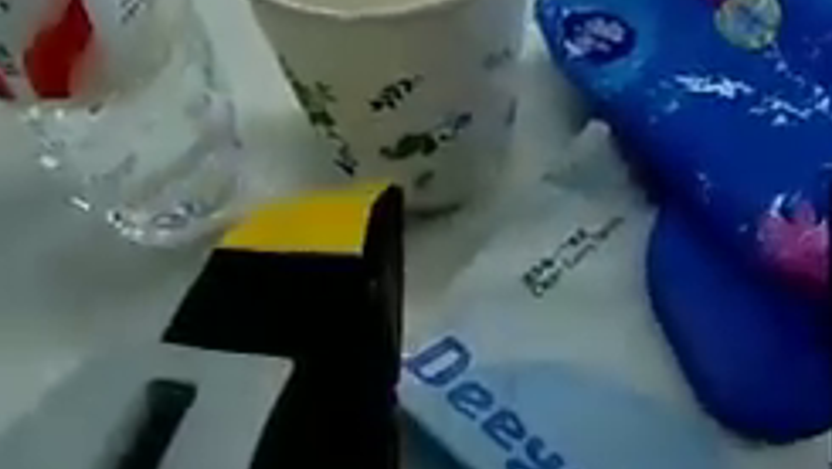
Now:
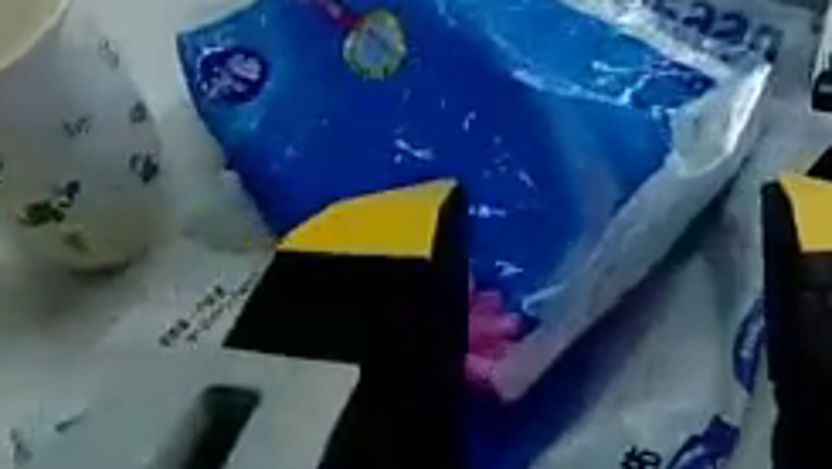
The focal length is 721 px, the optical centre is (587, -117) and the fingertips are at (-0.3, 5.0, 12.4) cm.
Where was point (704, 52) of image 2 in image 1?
out of view
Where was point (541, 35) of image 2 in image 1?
out of view
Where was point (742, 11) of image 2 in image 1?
out of view
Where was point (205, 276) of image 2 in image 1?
[567, 220]
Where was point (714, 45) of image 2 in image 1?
out of view
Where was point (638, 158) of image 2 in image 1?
out of view
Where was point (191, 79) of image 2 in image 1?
[552, 36]
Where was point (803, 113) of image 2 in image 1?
out of view
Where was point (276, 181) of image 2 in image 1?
[654, 135]
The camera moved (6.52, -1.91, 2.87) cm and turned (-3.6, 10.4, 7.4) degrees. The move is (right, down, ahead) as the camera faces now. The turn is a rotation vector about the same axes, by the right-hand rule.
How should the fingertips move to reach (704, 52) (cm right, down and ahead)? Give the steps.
Same point in image 1: out of view, so can't triangulate
Depth ~ 17.8 cm
Right of the camera ~ 3.0 cm
Down from the camera ~ 4.3 cm
From the fingertips = (right, down, depth) - fingertips = (3.0, 4.3, 17.8) - (-0.3, 5.0, 12.4) = (3.3, -0.7, 5.4) cm
If I closed now, would that point be between the fingertips? no
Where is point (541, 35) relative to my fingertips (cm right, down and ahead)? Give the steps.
Same point in image 1: out of view, so can't triangulate
Depth ~ 16.2 cm
Right of the camera = (x - centre x) * depth / focal length = (541 - 587) * 16.2 / 721 = -1.0 cm
Down from the camera = (y - centre y) * depth / focal length = (35 - (-117)) * 16.2 / 721 = 3.4 cm
From the fingertips = (right, down, depth) - fingertips = (-1.0, 3.4, 16.2) - (-0.3, 5.0, 12.4) = (-0.7, -1.6, 3.8) cm
If I closed now, would that point be between the fingertips? no
